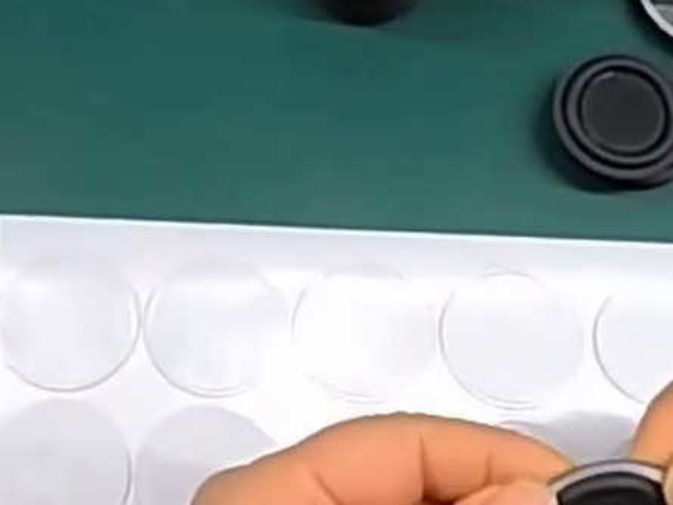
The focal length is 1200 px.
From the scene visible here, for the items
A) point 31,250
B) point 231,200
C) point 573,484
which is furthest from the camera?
point 231,200

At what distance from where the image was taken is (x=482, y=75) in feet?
1.247

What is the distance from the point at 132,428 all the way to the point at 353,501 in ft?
0.315

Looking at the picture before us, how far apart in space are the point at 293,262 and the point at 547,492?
0.113 metres

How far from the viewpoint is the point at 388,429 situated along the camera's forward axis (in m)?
0.254

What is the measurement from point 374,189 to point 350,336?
0.061 metres

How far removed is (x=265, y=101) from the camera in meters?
0.370

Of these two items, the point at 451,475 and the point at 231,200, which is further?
the point at 231,200

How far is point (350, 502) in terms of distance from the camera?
25.0cm

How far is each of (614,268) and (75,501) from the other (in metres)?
0.163

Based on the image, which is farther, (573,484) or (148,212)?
(148,212)

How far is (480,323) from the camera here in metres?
0.340

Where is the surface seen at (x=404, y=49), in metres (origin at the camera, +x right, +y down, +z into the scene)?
(0.022, -0.064, 0.379)

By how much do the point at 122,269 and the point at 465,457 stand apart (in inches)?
4.89

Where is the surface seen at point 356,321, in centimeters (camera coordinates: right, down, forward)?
(0.5, 1.9, 33.7)

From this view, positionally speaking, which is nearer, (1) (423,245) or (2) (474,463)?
(2) (474,463)

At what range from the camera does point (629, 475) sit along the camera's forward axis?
25.3 cm

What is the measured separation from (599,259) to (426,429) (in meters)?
0.113

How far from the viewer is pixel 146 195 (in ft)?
1.175

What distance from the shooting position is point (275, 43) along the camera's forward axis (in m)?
0.370

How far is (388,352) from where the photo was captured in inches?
13.26

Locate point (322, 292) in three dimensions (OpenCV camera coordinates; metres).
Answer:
(-0.004, 0.011, 0.337)

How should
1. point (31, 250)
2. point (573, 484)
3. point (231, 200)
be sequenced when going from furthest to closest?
point (231, 200) → point (31, 250) → point (573, 484)
